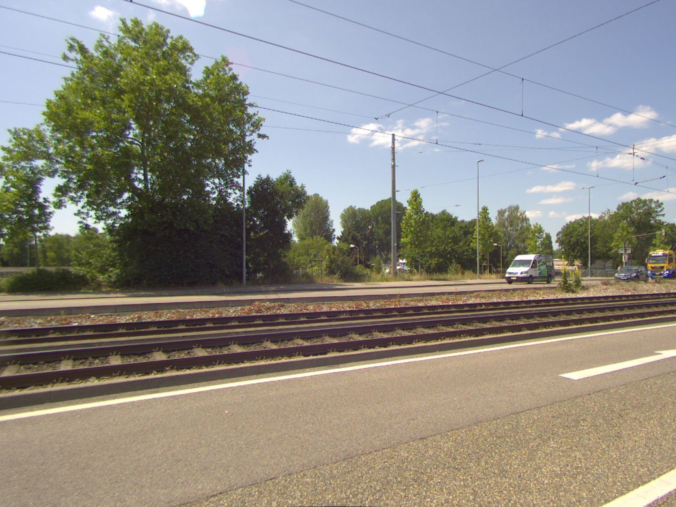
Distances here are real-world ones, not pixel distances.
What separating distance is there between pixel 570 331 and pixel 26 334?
36.9 ft

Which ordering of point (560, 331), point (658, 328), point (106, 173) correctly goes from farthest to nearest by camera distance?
1. point (106, 173)
2. point (658, 328)
3. point (560, 331)

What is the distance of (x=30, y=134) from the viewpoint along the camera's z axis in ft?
69.7

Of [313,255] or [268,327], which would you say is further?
[313,255]

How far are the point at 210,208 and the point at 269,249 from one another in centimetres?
467

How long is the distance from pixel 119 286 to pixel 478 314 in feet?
63.8

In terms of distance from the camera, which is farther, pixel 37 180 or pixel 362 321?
pixel 37 180

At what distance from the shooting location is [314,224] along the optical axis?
31.1m

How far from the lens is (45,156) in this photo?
831 inches

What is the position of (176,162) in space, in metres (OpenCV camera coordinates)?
(-9.32, -5.07, 24.12)

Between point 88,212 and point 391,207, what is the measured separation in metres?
22.8

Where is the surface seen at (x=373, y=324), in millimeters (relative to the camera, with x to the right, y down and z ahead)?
(840, 1609, 9759)

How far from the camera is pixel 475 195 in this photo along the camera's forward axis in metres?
44.7

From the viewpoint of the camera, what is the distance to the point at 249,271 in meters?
28.4

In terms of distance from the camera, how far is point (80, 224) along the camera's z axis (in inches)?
881

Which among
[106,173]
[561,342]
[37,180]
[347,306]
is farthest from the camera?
[37,180]

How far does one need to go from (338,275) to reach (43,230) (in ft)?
60.8

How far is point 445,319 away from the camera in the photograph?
10918mm

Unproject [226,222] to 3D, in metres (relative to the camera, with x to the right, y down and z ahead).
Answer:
(-7.40, -1.96, 27.70)

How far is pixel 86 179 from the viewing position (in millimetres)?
24269

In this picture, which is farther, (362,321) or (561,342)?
(362,321)

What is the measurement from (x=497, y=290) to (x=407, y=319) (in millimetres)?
10793

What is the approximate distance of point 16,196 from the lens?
19611mm
